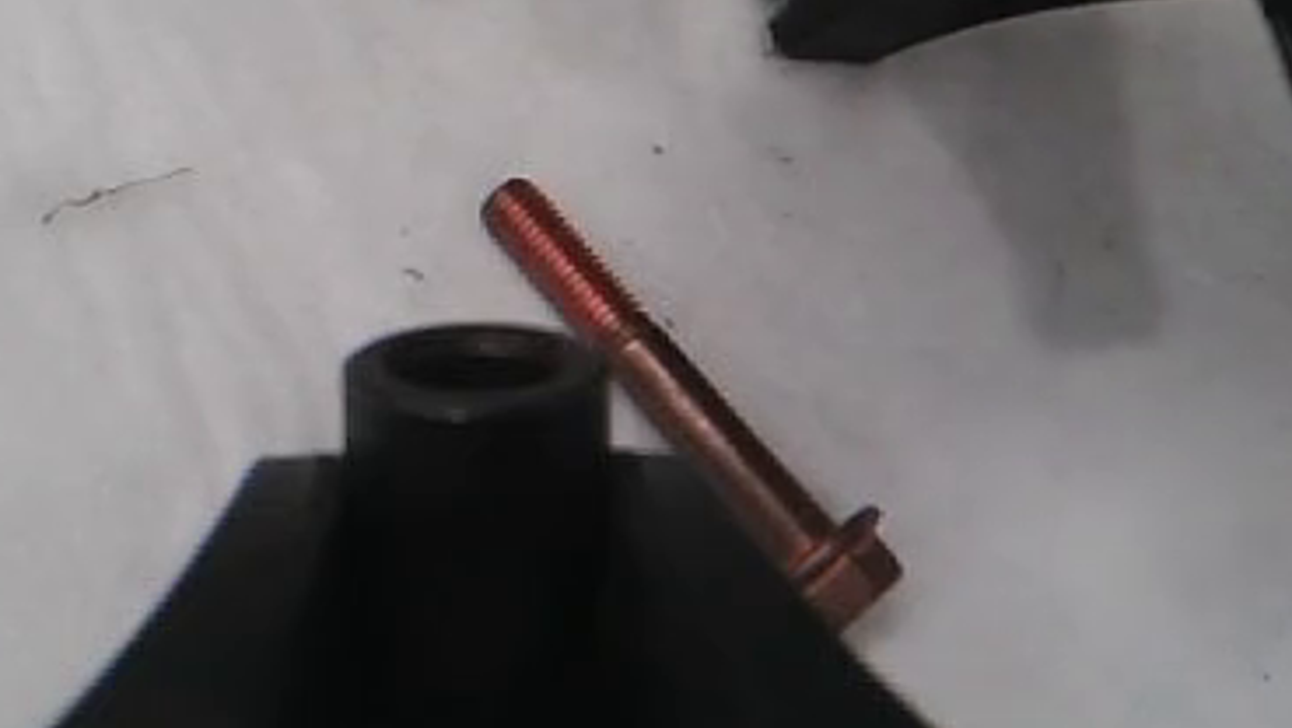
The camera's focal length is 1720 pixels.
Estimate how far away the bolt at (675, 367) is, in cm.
22.5
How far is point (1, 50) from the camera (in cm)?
24.5
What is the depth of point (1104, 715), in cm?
22.8
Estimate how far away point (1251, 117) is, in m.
0.29
